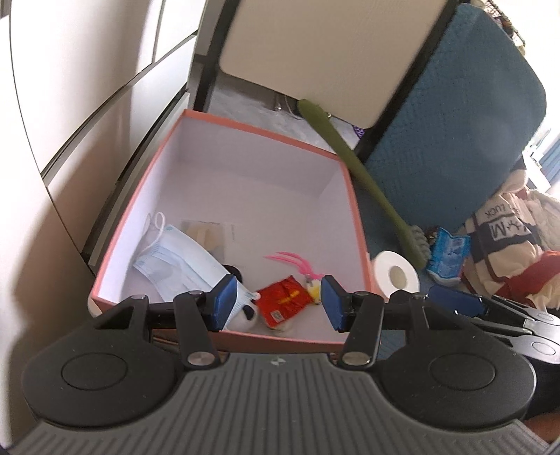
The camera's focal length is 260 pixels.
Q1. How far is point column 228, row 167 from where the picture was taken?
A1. Around 48.2 cm.

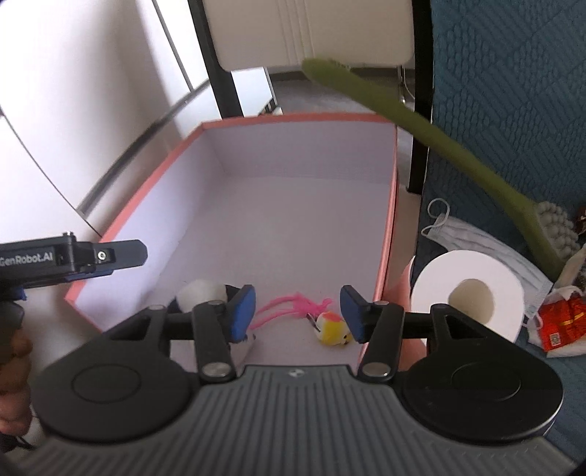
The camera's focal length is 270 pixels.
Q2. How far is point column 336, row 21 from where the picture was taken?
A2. Around 25.3 cm.

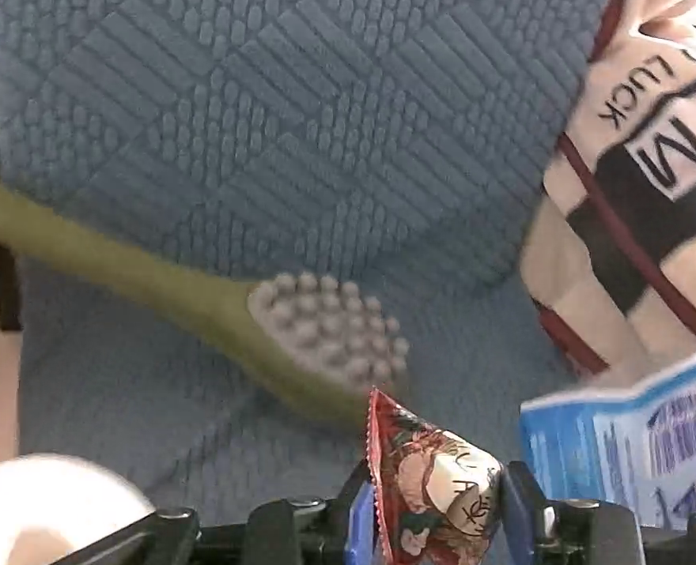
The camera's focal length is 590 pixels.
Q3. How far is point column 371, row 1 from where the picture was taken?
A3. Around 26.4 cm.

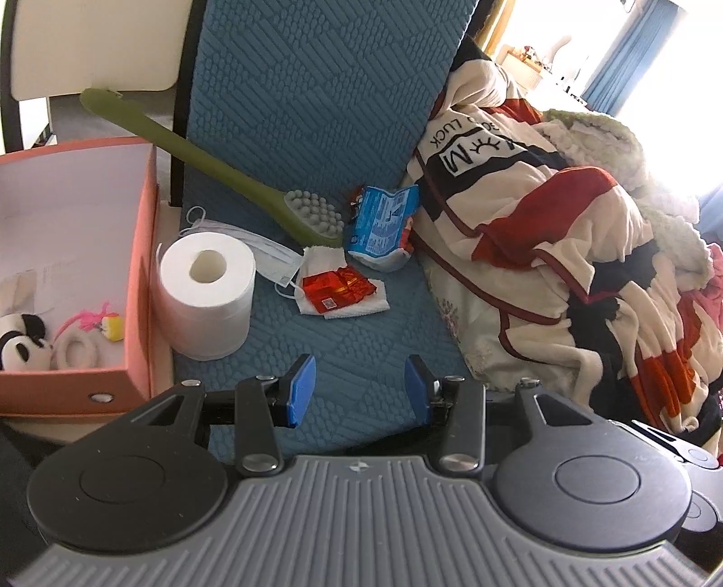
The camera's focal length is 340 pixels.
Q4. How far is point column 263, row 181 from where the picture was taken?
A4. Around 47.2 cm.

